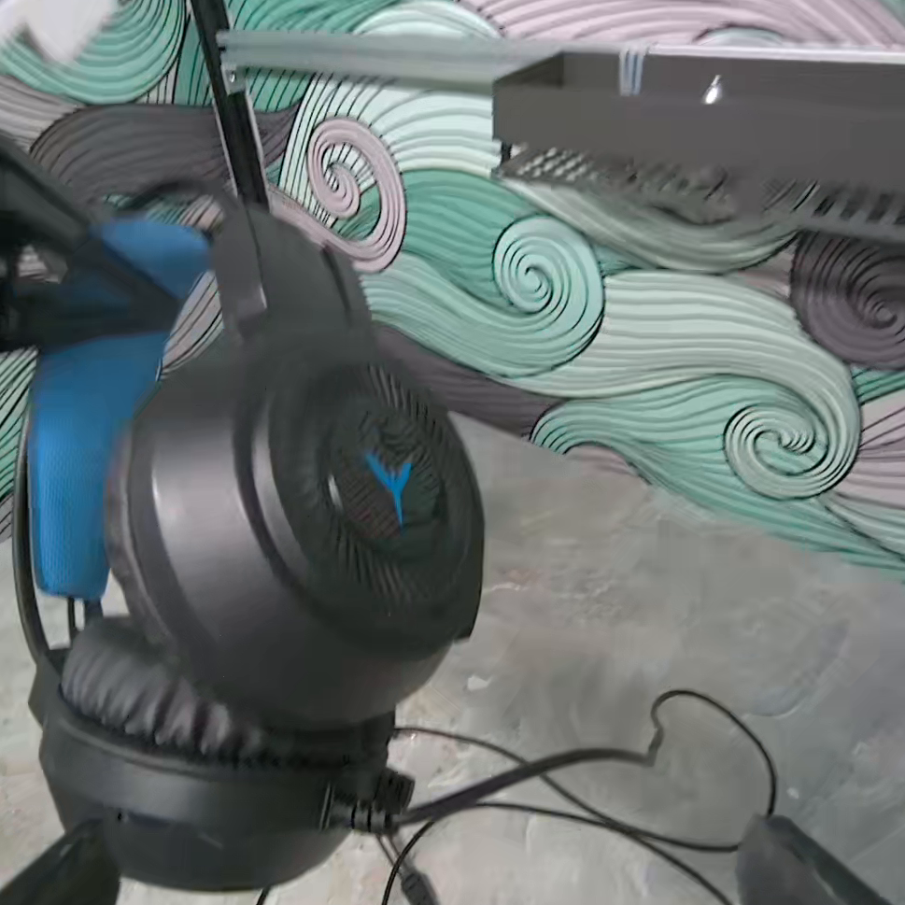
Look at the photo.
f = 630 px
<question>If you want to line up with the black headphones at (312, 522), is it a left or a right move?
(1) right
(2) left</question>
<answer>2</answer>
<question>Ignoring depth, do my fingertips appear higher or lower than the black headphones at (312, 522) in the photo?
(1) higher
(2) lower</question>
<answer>2</answer>
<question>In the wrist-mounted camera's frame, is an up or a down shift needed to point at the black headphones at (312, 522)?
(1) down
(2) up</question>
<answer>2</answer>
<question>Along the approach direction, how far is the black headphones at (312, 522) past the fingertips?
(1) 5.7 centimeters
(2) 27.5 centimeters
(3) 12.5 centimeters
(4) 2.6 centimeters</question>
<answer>1</answer>
